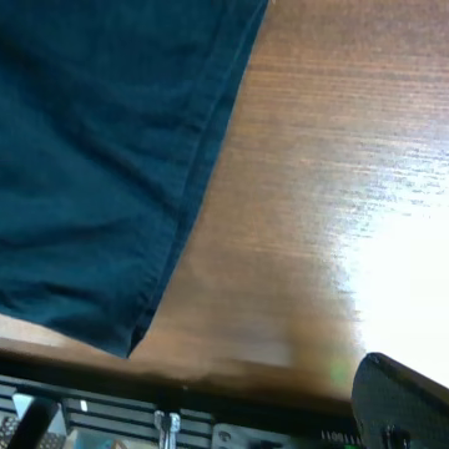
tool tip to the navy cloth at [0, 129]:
8.1in
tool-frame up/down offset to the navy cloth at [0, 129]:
up by 0.8in
